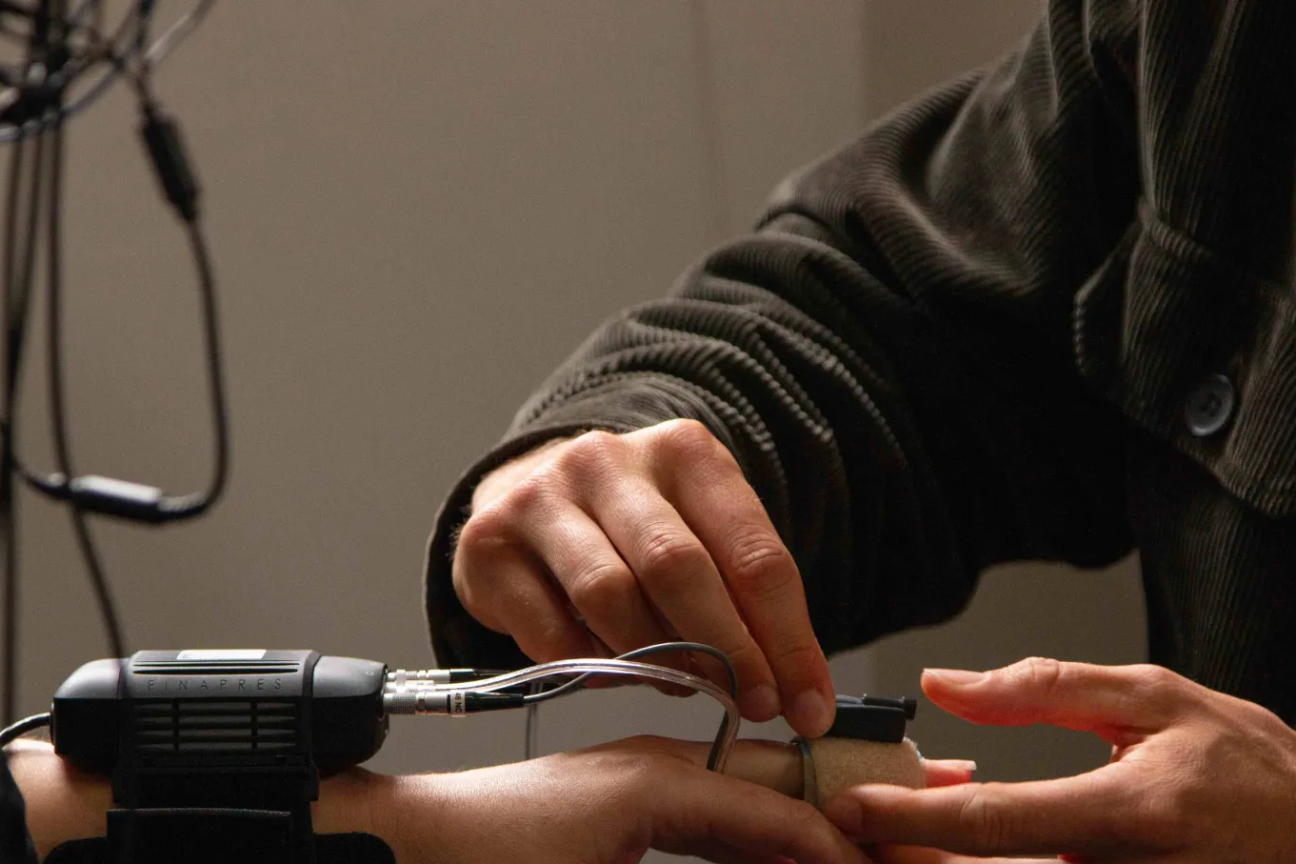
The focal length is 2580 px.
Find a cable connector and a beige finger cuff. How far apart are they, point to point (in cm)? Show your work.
Cable connector: at (169, 161), depth ≈ 70.8 cm
Beige finger cuff: at (855, 765), depth ≈ 95.8 cm
Offset across the image ≈ 26.9 cm
Depth offset = 95.8 - 70.8 = 25.0 cm
Total distance = √(offset across the image² + depth offset²) = √(26.9² + 25.0²) = 36.7 cm
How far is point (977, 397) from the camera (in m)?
1.196
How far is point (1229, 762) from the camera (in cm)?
92.2
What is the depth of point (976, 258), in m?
1.187
